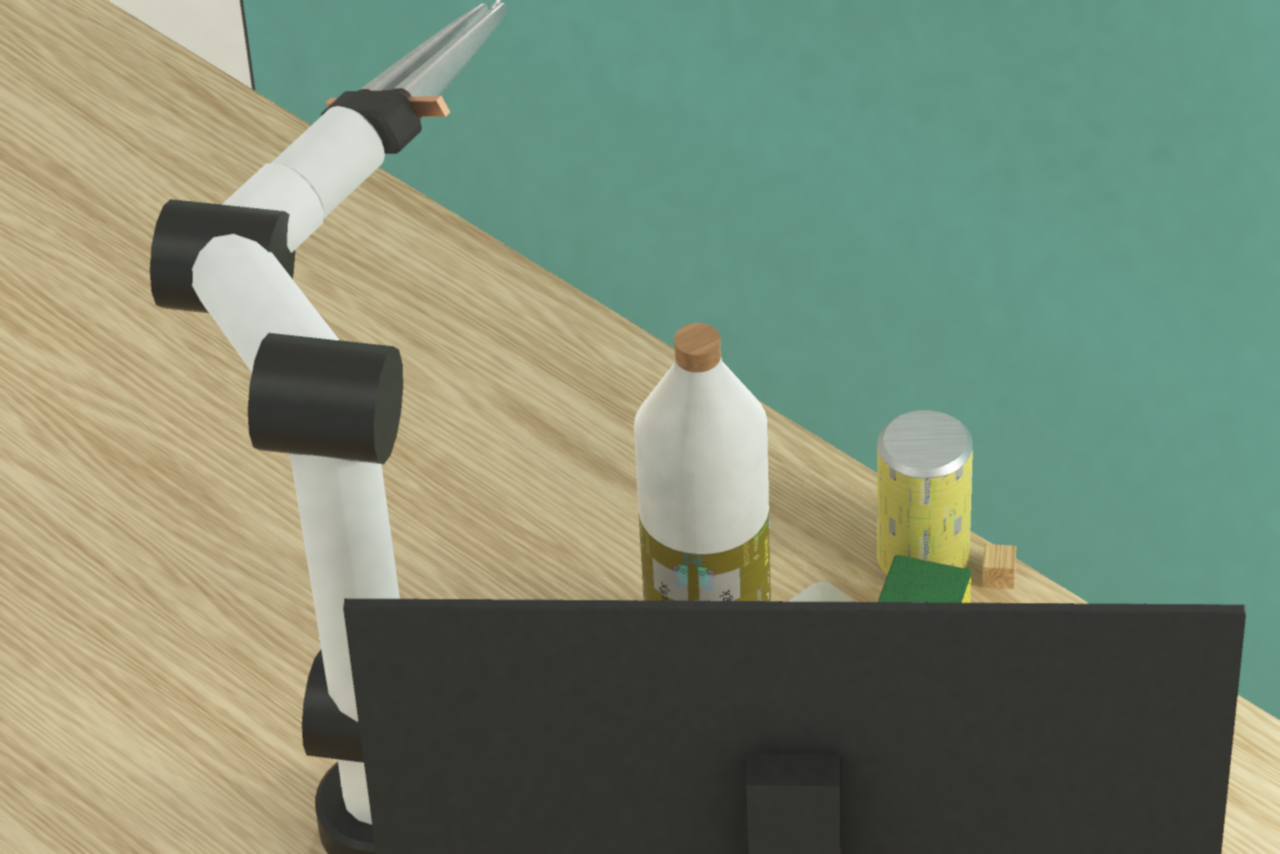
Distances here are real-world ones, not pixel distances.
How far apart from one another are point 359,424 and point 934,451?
54.7cm

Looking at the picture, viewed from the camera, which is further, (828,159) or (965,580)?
(828,159)

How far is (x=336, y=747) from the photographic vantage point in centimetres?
258.9

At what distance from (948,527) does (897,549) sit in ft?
0.141

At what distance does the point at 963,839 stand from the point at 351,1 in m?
1.413

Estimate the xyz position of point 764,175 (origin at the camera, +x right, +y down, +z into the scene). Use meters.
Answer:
(0.103, -0.208, 3.285)

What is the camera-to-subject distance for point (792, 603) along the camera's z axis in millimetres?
2279

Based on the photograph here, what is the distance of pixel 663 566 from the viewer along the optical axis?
105.30 inches

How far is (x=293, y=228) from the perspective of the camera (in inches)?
102.31

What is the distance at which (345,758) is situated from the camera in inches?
102.34

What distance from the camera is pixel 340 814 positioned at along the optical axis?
266.0 centimetres

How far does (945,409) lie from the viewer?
3.288 meters

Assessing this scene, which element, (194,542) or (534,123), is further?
(534,123)

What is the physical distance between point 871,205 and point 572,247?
0.433m

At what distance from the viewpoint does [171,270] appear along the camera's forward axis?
8.412 feet

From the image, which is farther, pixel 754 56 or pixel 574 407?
pixel 754 56

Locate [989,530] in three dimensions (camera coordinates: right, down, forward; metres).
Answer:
(0.293, 0.087, 3.340)
